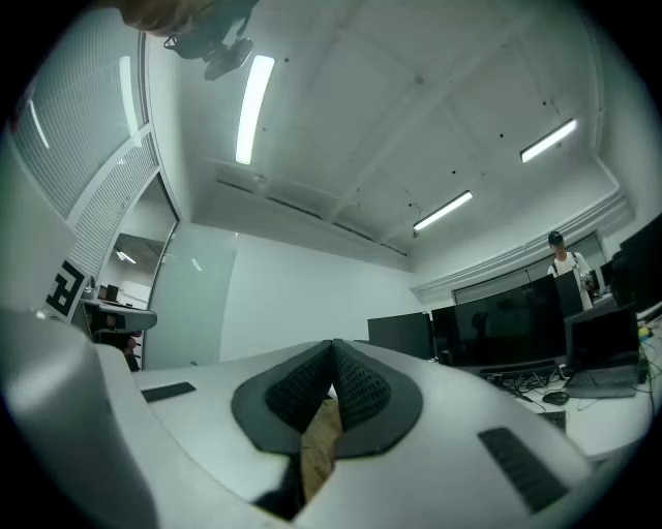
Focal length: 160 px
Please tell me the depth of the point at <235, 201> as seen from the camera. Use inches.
102.0 in
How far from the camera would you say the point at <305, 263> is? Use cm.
263.1 cm
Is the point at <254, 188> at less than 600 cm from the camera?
yes
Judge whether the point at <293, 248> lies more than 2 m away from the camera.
yes
